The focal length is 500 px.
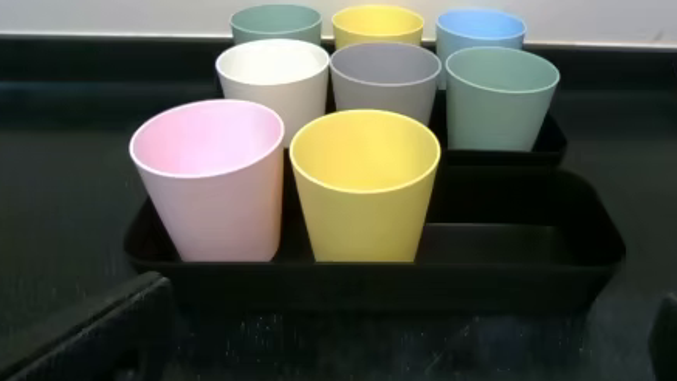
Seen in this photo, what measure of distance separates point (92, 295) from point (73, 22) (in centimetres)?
34.2

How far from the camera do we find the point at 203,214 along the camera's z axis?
0.259 metres

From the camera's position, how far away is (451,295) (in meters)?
0.265

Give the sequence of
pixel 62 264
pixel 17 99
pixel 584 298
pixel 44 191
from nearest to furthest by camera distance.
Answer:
pixel 584 298
pixel 62 264
pixel 44 191
pixel 17 99

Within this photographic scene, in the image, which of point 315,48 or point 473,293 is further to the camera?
point 315,48

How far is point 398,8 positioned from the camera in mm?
455

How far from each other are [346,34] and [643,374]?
30.1 centimetres

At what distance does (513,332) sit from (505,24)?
0.290m

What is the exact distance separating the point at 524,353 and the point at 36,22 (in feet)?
1.783

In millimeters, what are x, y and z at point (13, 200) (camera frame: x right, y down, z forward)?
(-228, 6, 378)

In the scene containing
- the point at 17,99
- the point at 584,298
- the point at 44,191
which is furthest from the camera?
the point at 17,99

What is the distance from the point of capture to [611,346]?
0.254 meters

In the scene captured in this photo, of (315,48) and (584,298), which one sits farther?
(315,48)

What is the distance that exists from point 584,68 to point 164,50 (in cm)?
42.8

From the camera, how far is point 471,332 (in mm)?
266

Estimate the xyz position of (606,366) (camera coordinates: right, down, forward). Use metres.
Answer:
(0.135, 0.088, 0.245)

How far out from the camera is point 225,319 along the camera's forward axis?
0.922ft

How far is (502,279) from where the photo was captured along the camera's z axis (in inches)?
9.98

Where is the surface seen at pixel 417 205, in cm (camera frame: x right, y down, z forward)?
(3.9, 0.7, 24.6)

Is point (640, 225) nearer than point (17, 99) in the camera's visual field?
Yes

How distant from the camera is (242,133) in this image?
29.9cm

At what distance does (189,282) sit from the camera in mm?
272

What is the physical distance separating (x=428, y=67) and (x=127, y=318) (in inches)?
11.85
